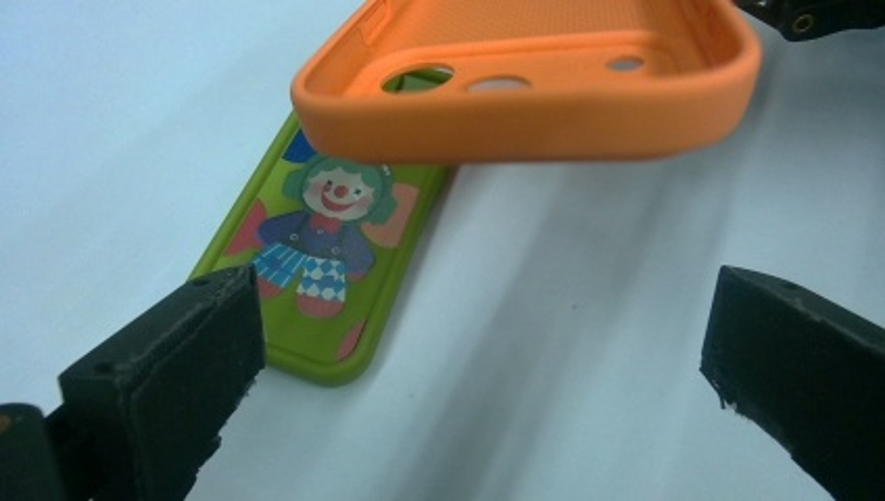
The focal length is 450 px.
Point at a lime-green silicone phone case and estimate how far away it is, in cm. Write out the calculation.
Location: (324, 222)
Edges: (230, 213), (400, 283)
Size in the image = √((400 - 230)² + (283 - 213)²) = 184 px
True size ≈ 7.5 cm
Distance from the camera = focal length · true size / size in the image = 450 · 7.5 / 184 = 18.3 cm
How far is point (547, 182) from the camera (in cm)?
20.7
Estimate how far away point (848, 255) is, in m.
0.196
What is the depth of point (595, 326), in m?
0.180
